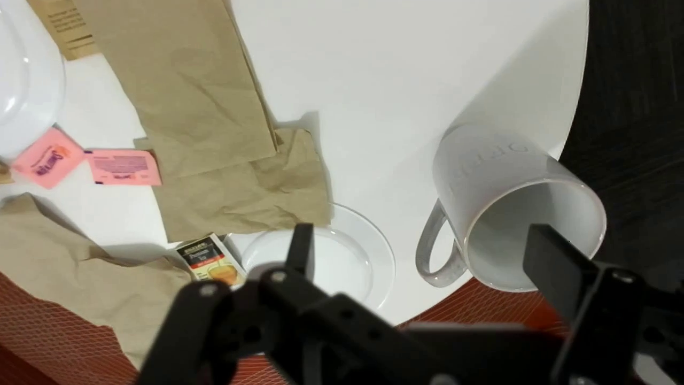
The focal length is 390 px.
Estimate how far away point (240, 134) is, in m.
0.327
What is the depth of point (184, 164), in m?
0.340
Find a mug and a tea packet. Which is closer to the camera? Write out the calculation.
Mug: pixel (481, 161), depth ~ 26.3 cm
Tea packet: pixel (211, 259), depth ~ 38.5 cm
Depths: 26.3 < 38.5
Closer: mug
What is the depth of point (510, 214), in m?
0.313
